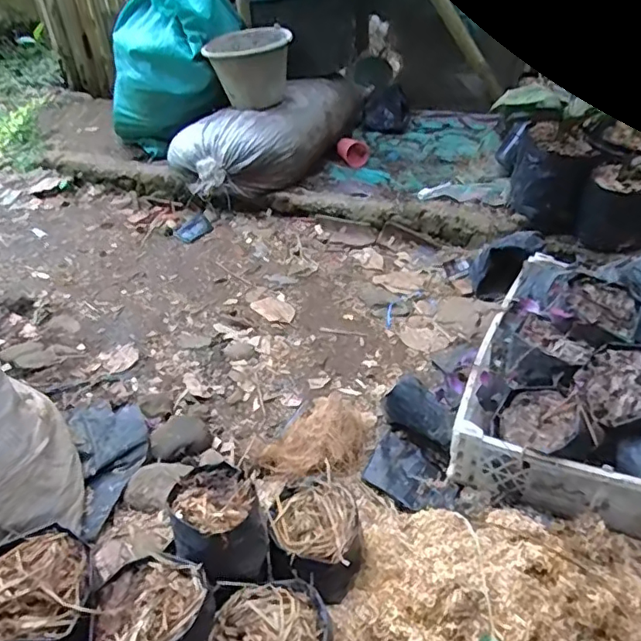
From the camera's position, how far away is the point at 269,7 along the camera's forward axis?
5.204 ft

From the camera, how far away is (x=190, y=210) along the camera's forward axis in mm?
1614

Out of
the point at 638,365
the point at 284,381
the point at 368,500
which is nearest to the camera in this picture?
the point at 638,365

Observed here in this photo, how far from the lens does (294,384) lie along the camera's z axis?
3.376 feet

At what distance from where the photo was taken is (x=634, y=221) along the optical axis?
4.047 feet

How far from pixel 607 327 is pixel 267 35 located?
1.277 metres

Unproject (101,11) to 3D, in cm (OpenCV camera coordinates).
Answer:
(-90.1, -126.9, 227.0)

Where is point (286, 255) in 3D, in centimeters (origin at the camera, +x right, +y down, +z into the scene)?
(-8.7, -16.7, 142.7)

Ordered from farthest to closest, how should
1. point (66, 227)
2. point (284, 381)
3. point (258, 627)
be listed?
1. point (66, 227)
2. point (284, 381)
3. point (258, 627)

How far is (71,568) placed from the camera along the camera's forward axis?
56.0 cm

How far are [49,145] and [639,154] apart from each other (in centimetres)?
182.7

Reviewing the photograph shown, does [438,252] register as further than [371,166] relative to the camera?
No

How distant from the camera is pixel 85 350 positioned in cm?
110.1

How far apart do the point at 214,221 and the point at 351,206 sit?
1.291ft

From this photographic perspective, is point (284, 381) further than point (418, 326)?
No

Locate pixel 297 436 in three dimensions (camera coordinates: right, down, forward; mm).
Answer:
(-36, 184, 882)

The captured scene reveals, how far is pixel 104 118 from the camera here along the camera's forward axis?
211.9 cm

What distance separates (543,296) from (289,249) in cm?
69.0

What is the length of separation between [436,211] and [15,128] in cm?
165.0

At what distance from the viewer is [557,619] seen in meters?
0.598

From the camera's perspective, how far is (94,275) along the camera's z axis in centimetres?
137.8

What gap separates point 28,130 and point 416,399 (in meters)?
1.952

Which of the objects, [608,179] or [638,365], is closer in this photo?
[638,365]
